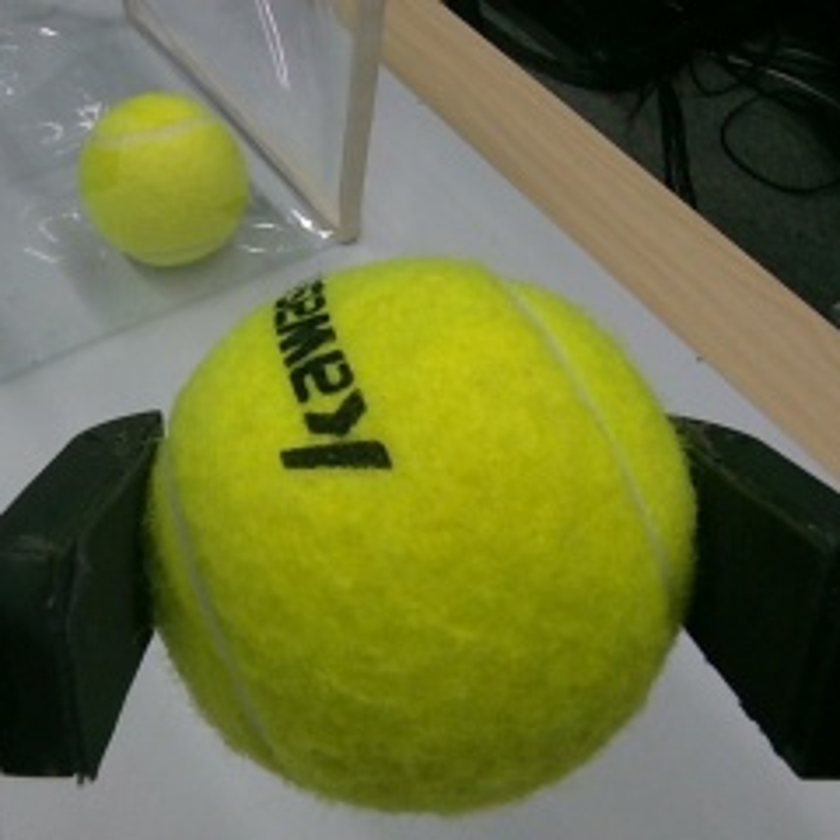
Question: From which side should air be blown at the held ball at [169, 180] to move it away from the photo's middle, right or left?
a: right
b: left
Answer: a

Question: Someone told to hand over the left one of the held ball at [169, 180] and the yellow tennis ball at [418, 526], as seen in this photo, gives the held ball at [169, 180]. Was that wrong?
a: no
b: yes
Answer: a

